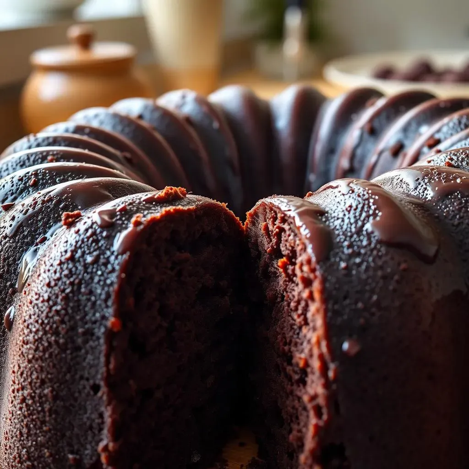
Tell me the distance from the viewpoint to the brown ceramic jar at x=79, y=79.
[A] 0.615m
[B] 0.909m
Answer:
B
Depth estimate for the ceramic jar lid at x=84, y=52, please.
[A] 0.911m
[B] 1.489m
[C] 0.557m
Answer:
A
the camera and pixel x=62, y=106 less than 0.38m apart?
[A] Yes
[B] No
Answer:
B
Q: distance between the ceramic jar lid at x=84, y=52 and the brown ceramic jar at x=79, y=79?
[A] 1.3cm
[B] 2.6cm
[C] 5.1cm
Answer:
B
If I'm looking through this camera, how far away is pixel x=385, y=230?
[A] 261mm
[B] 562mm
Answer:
B
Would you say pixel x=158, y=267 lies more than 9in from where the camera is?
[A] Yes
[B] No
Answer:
A
